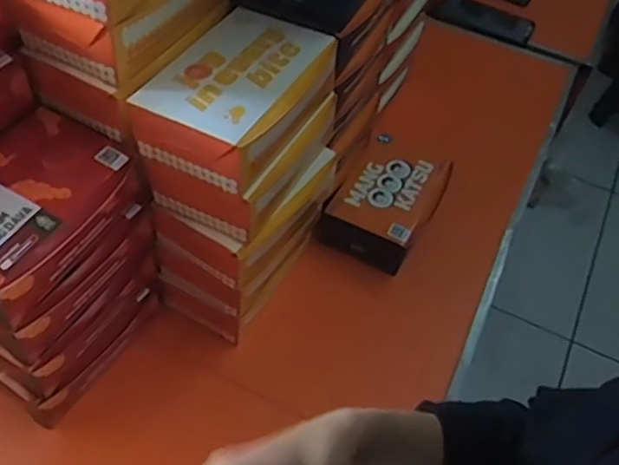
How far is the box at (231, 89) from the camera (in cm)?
57.5
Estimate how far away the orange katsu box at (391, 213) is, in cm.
83.4
